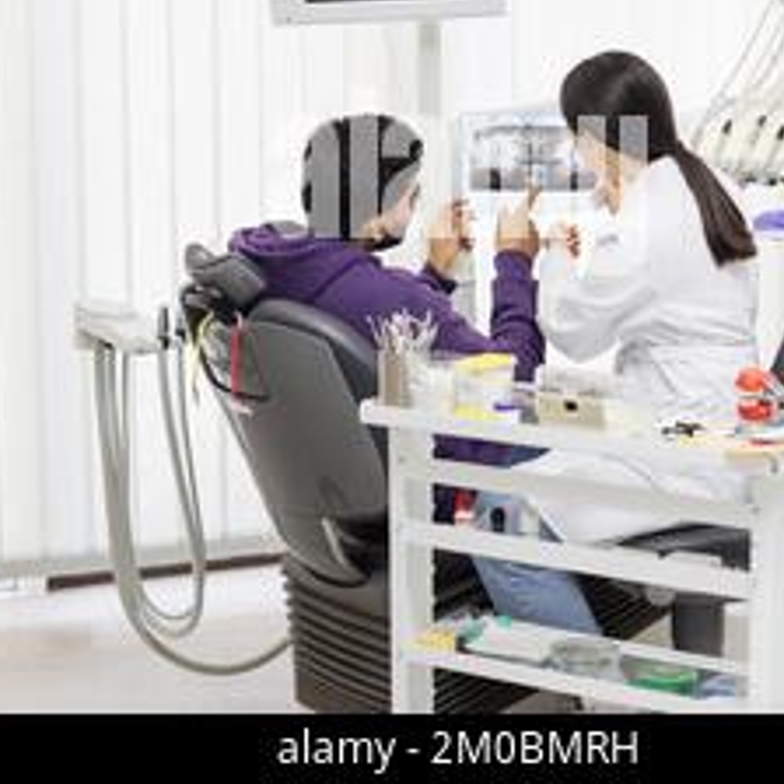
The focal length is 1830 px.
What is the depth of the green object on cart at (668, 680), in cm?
251.0
